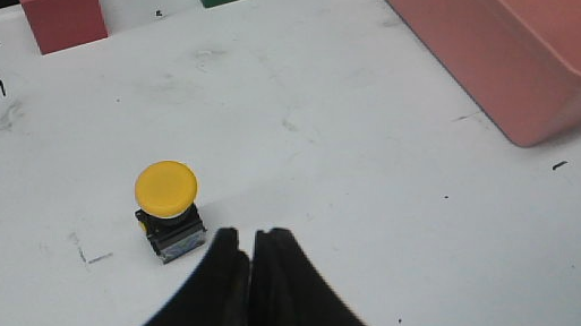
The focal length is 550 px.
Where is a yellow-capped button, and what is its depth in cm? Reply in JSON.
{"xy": [165, 189], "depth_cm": 33.6}
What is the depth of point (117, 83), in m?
0.48
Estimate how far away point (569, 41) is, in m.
0.52
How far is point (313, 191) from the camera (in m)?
0.42
